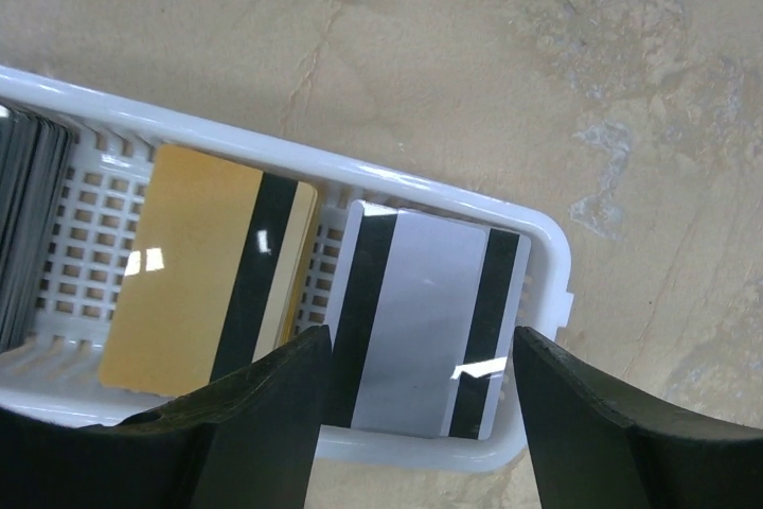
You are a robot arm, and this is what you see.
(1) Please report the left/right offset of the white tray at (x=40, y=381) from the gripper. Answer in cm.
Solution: Left: 13 cm
